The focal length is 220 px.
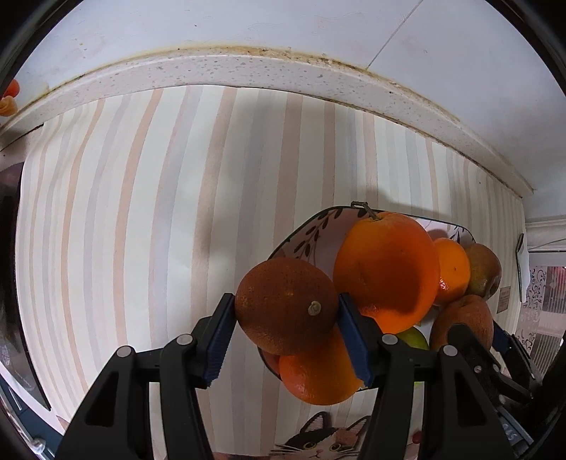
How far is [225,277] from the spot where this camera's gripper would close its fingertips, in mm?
59

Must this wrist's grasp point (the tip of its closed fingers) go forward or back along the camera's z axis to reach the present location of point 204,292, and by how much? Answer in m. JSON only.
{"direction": "forward", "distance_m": 0.032}

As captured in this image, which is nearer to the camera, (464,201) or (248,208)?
(248,208)

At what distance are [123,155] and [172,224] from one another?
9.1 centimetres

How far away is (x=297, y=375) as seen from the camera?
0.378 ft

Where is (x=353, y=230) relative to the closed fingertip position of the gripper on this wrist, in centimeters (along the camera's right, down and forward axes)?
(4.4, -4.1, 0.1)

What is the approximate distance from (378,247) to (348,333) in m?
0.05

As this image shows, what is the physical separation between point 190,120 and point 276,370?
22.2cm

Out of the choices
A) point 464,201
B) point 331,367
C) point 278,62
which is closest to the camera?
point 331,367

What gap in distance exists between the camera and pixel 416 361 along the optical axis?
0.06 meters

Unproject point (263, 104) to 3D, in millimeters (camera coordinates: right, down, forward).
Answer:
(-19, -129, 177)

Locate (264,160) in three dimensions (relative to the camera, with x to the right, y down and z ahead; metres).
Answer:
(-0.017, -0.068, 0.176)

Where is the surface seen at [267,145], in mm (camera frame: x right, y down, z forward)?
(-14, -83, 177)

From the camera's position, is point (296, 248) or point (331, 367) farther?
point (296, 248)

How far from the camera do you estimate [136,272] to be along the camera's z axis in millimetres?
153

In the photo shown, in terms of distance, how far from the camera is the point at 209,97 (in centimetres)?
16.8

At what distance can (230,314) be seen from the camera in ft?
0.32

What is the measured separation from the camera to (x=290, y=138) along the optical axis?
0.593 ft

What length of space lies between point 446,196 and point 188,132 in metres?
0.30

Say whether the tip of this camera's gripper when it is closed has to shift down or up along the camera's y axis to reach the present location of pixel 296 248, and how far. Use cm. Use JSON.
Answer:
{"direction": "up", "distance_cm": 2.9}

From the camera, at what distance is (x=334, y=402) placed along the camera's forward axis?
0.387ft

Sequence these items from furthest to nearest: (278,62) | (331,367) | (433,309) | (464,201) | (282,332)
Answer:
(464,201) → (433,309) → (278,62) → (331,367) → (282,332)

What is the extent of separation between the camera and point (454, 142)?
209mm

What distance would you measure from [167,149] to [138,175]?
35 mm

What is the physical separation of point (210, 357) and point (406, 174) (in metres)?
0.24

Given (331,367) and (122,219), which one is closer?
(331,367)

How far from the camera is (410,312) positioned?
0.360 ft
